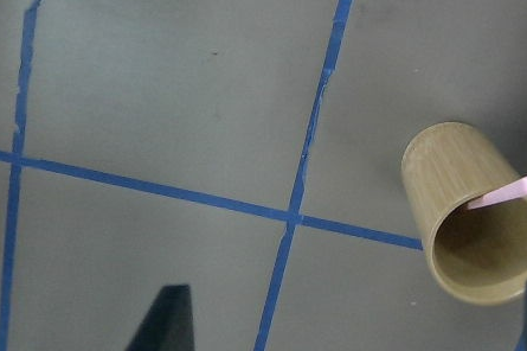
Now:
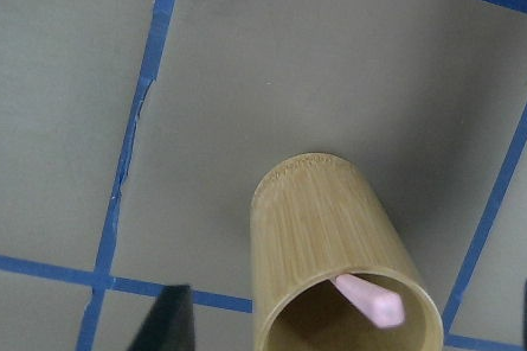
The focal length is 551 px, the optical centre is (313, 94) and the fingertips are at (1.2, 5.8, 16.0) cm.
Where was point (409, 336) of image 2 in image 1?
out of view
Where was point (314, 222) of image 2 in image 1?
[460, 164]
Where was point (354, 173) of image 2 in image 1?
[482, 136]
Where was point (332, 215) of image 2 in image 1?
[473, 160]
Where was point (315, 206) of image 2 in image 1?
[459, 155]
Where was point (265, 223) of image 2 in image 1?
[421, 169]
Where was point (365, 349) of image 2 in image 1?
[497, 257]
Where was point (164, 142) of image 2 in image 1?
[339, 115]
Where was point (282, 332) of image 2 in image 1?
[439, 244]
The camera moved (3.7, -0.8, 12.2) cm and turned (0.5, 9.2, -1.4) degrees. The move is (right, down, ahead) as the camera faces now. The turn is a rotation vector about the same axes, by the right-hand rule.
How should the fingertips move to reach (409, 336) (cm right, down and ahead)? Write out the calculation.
In image 1: out of view, so can't triangulate
Depth by eye: about 25.8 cm
Right of the camera = (x - centre x) * depth / focal length = (409 - 313) * 25.8 / 551 = 4.5 cm
Down from the camera = (y - centre y) * depth / focal length = (336 - 94) * 25.8 / 551 = 11.3 cm
Offset = (right, down, depth) - fingertips = (4.5, 11.3, 25.8) - (1.2, 5.8, 16.0) = (3.3, 5.5, 9.8) cm
Between the fingers? no
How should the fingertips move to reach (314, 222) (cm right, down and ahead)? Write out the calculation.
In image 1: (460, 164)
Lens distortion: small
Without the rotation = (460, 164) rotated by (-0.5, -9.2, 1.4) degrees = (367, 169)
Disparity in x = 367 - 314 = 53 px
Pixels from centre = 367 - 313 = 54 px
Depth = (focal length * move right - pixels from centre * move ahead) / disparity = (551 * 3.7 - 54 * 12.2) / 53 = (2038.7 - 658.8) / 53 = 1379.9 / 53 = 26.0 cm
Right of the camera = (x - centre x) * depth / focal length = (314 - 313) * 26.0 / 551 = 0.0 cm
Down from the camera = (y - centre y) * depth / focal length = (222 - 94) * 26.0 / 551 = 6.0 cm
Offset = (right, down, depth) - fingertips = (0.0, 6.0, 26.0) - (1.2, 5.8, 16.0) = (-1.2, 0.2, 10.0) cm
Between the fingers? no
